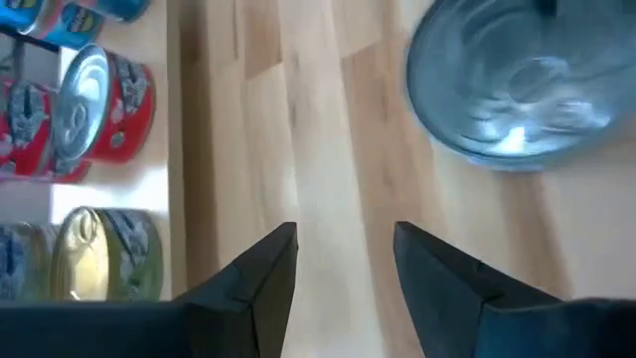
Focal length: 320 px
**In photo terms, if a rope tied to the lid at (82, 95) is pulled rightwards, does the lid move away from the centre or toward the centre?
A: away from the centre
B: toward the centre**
B

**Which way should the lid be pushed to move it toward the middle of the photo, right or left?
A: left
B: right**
B

